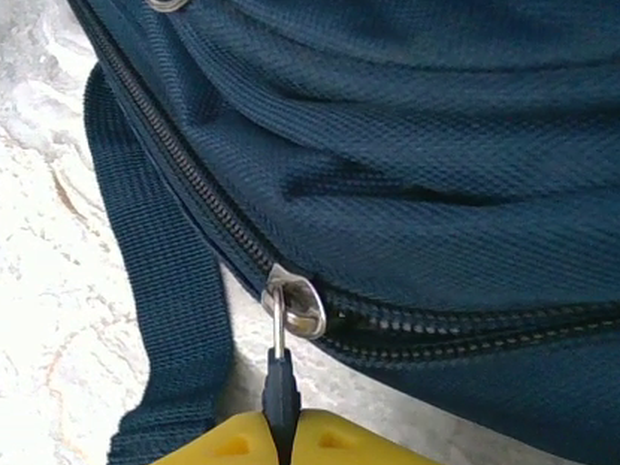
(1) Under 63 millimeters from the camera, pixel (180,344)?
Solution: no
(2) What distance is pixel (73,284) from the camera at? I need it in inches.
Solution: It's 6.9 inches away.
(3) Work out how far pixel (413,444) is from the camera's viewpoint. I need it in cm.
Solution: Around 12.9 centimeters.
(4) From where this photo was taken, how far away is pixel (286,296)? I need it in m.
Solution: Pixel (286,296) sits about 0.113 meters away.
